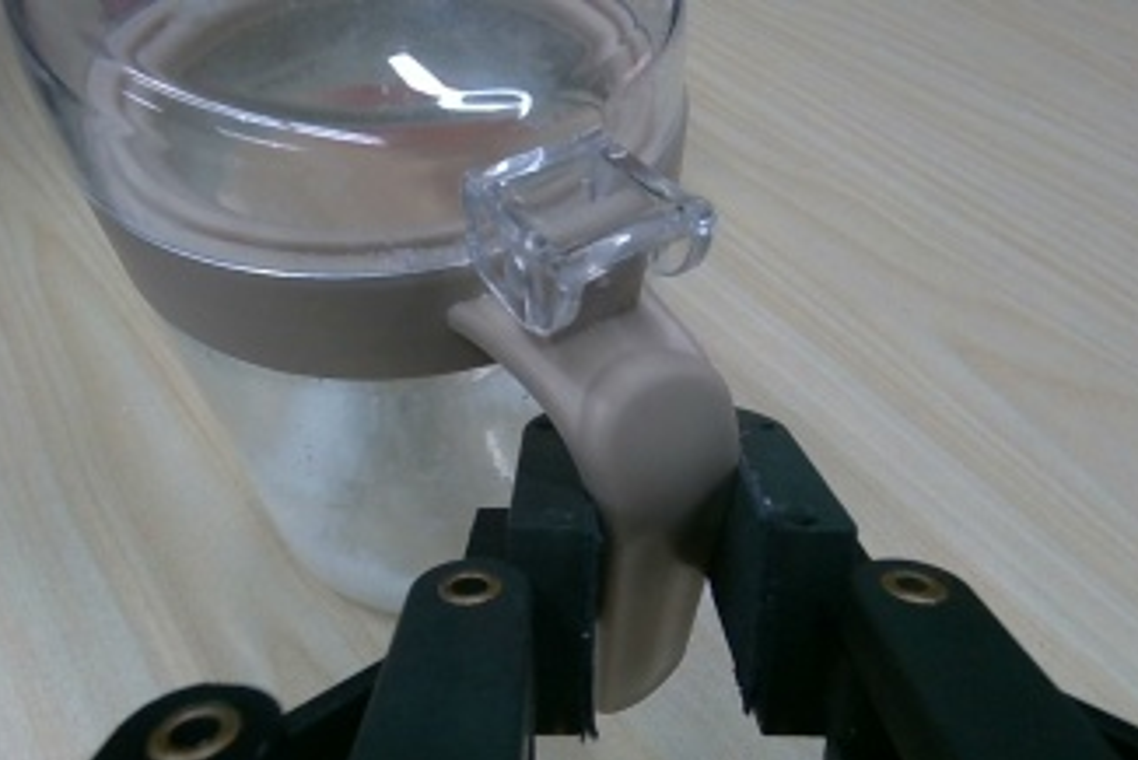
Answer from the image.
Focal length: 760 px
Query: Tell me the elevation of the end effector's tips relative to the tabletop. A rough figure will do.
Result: about 2 inches
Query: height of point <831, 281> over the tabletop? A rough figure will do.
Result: about 0 inches
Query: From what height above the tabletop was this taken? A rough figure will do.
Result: about 6 inches
